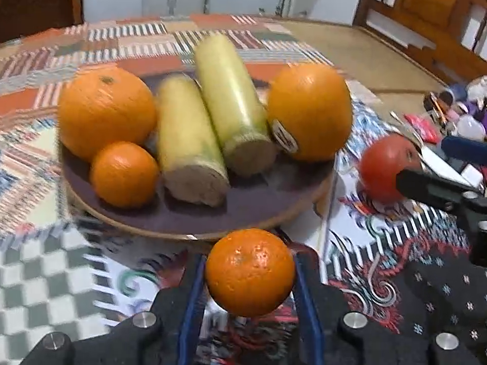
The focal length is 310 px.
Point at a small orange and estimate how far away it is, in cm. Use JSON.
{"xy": [249, 266], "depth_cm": 10.1}
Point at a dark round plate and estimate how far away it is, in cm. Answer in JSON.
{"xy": [266, 200], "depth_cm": 18.1}
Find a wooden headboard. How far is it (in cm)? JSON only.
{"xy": [467, 32], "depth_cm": 97.1}
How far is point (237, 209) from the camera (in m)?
0.17
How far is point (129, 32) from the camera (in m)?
0.93
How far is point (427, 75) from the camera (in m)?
1.12
